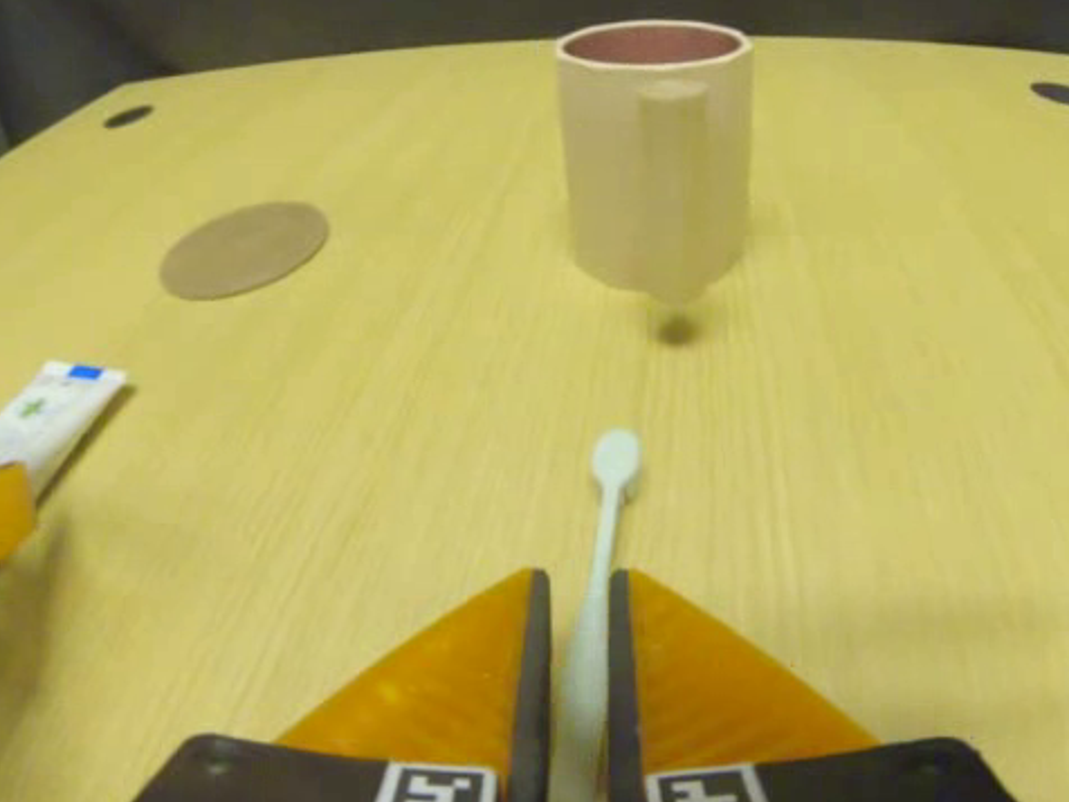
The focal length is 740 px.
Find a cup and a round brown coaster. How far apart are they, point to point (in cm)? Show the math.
Cup: pixel (670, 201), depth ≈ 23.1 cm
Round brown coaster: pixel (250, 245), depth ≈ 36.4 cm
Difference in the image plane ≈ 20.1 cm
Depth difference = 36.4 - 23.1 = 13.3 cm
Total distance = sqrt(difference in the image plane^2 + depth difference^2) = sqrt(20.1^2 + 13.3^2) = 24.1 cm
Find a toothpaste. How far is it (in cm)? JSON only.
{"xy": [30, 436], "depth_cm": 22.3}
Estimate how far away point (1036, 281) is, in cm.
28.0
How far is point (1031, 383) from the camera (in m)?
0.231
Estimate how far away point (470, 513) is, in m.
0.211
